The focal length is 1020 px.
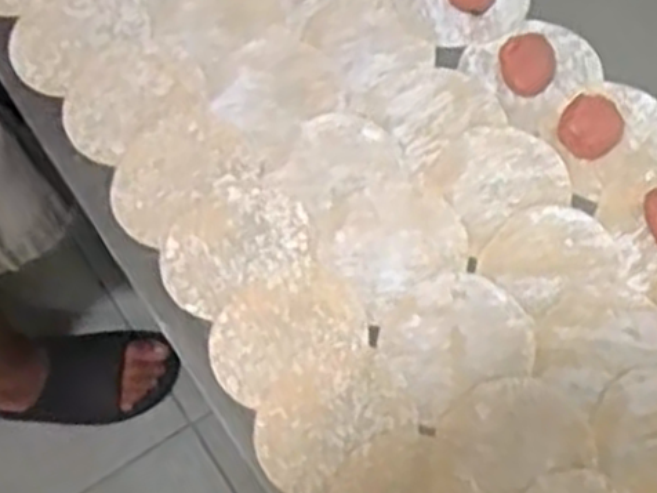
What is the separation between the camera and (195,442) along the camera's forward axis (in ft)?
4.507

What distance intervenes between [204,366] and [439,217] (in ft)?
0.506

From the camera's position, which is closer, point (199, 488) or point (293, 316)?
point (293, 316)

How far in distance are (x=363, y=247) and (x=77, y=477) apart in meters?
0.930

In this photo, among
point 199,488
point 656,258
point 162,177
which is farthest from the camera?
point 199,488

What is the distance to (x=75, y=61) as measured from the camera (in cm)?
66.6

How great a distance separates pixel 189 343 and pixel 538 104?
0.806ft

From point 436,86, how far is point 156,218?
0.182 m

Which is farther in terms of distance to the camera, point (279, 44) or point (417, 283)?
point (279, 44)

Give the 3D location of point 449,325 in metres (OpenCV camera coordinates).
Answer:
(0.066, 0.043, 0.554)

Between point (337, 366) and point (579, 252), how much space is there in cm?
14.9

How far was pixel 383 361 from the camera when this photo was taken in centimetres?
54.9

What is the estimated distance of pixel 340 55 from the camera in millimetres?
635

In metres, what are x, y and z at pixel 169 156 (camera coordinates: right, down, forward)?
(-0.091, -0.051, 0.618)

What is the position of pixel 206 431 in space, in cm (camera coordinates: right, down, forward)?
(-15.8, 24.3, 136.5)

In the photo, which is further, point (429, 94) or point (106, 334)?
point (106, 334)

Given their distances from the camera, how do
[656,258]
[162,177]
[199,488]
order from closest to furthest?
[656,258] < [162,177] < [199,488]

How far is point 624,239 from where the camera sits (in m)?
0.562

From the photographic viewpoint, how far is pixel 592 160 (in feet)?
1.921

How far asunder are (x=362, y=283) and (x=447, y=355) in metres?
0.064

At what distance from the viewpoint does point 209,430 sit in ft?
4.480

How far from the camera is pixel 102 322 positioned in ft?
4.701

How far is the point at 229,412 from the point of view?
553mm
